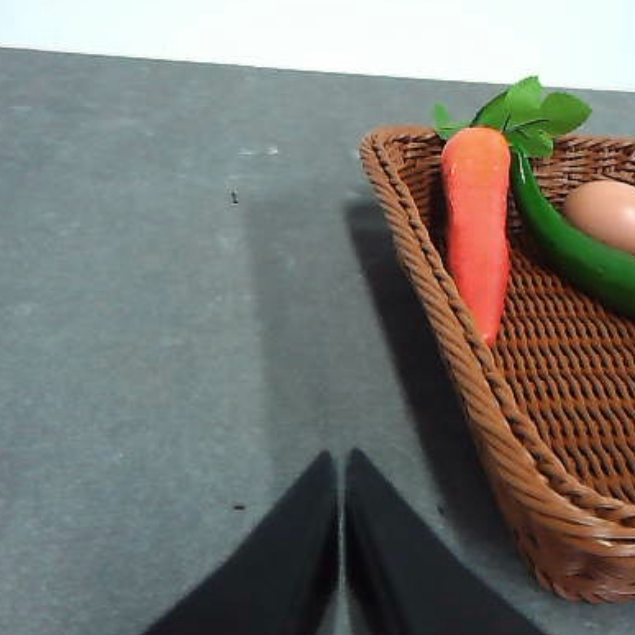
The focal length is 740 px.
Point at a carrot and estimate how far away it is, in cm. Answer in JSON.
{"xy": [478, 150], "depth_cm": 38.5}
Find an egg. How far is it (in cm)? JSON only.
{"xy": [612, 212], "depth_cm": 41.9}
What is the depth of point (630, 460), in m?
0.297
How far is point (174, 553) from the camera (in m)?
0.253
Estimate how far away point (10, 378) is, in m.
0.318
